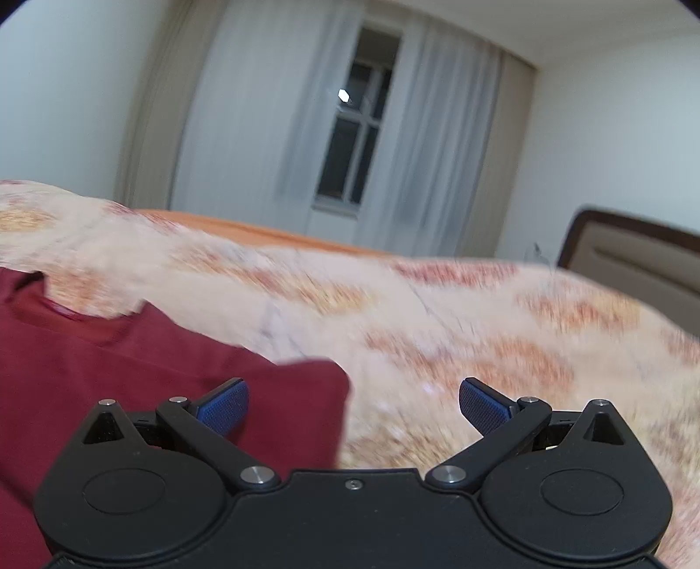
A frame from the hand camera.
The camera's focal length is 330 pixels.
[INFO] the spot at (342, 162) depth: 118 inches
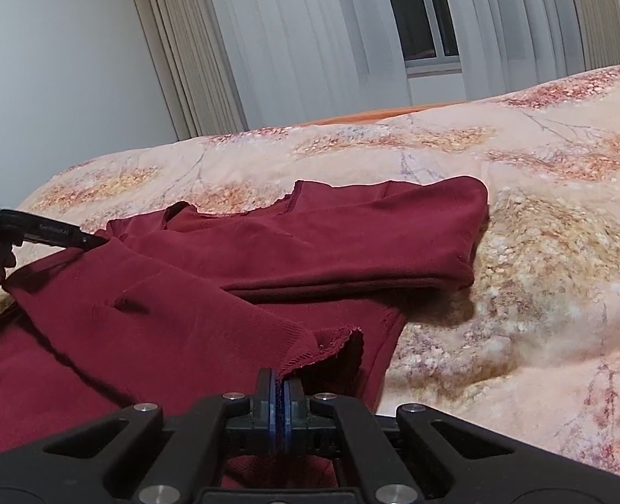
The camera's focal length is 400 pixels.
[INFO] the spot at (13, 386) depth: 9 inches
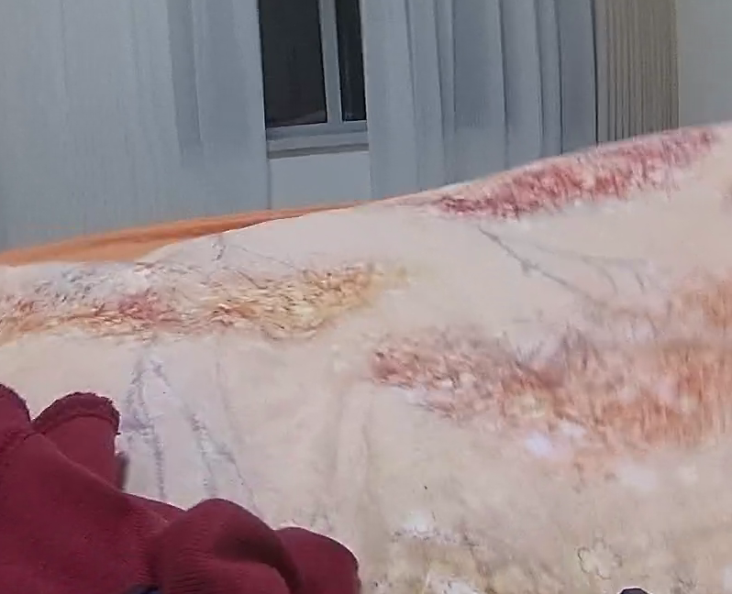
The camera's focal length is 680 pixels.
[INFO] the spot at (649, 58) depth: 95 inches
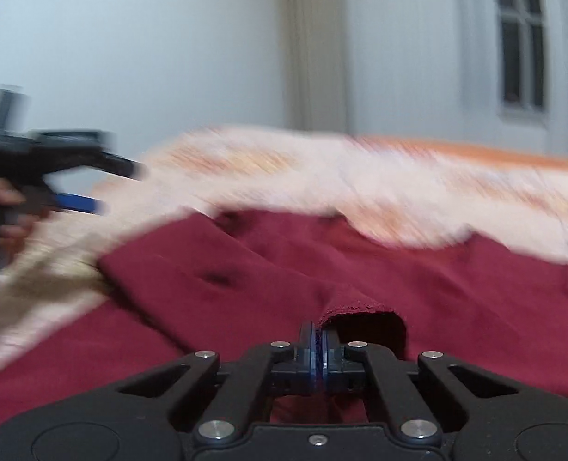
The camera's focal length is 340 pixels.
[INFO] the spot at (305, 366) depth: 4 inches
